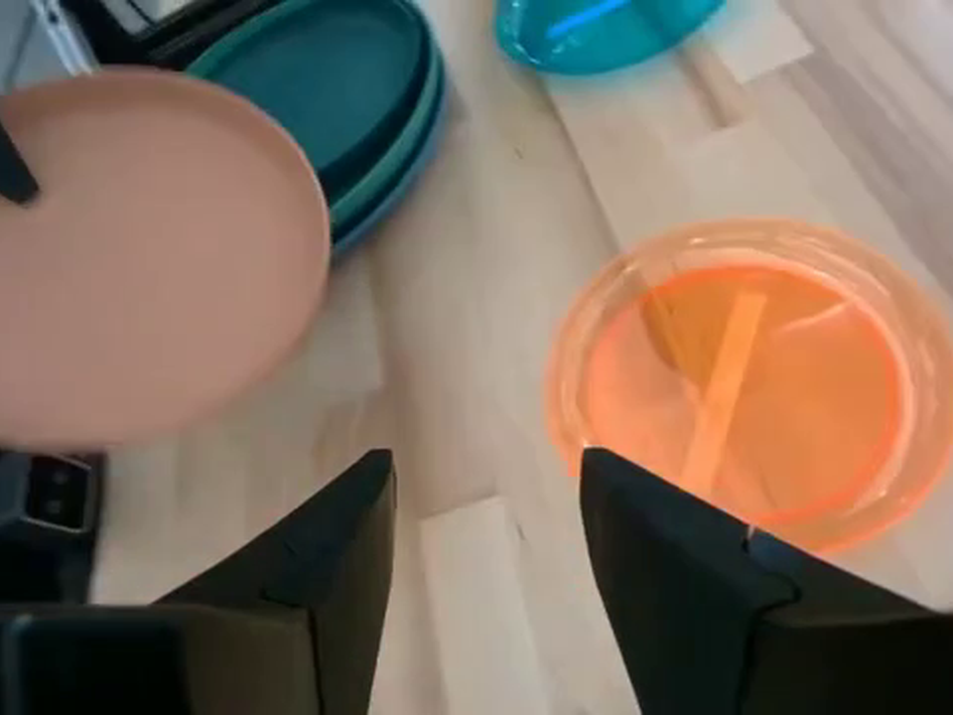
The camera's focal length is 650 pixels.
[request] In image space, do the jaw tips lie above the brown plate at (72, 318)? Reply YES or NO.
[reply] NO
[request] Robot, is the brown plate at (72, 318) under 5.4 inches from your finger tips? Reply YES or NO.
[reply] NO
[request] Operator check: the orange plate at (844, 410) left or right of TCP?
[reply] right
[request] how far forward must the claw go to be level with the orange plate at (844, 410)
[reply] 0.138 metres
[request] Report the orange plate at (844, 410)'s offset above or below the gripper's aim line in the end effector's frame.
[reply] down: 0.052 metres
